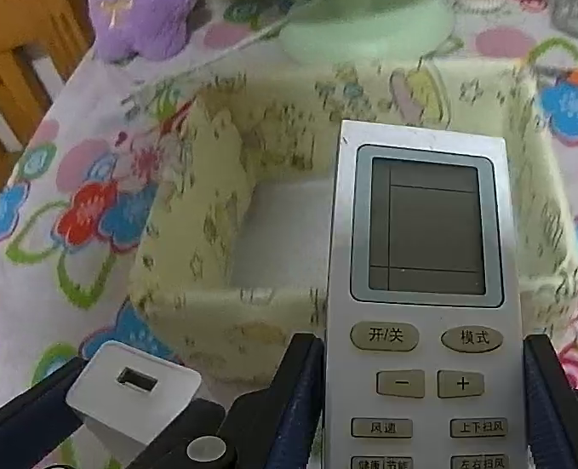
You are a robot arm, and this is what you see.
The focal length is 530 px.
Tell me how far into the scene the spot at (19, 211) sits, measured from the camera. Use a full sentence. The spot at (19, 211) is at a depth of 44.6 centimeters.
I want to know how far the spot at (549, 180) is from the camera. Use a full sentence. The range from the camera to the spot at (549, 180) is 21.4 centimeters.
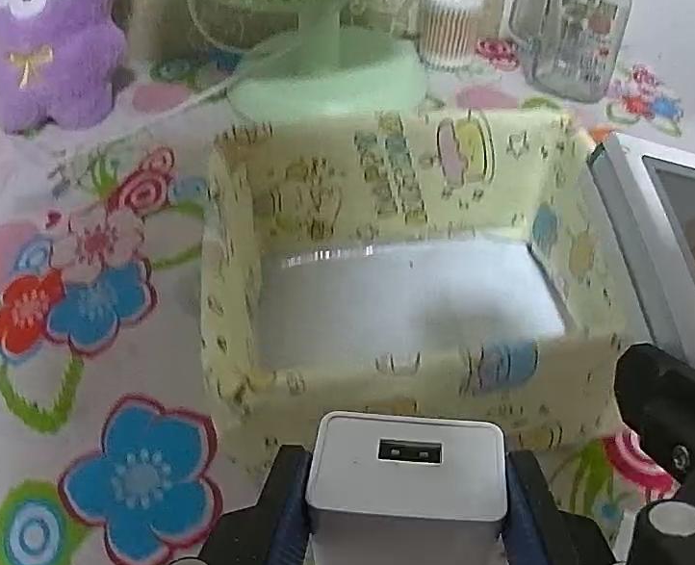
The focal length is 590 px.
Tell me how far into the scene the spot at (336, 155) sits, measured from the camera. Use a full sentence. The spot at (336, 155) is at a depth of 30.3 centimeters.
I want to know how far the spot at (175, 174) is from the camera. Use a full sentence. The range from the camera to the spot at (175, 174) is 42.5 centimeters.
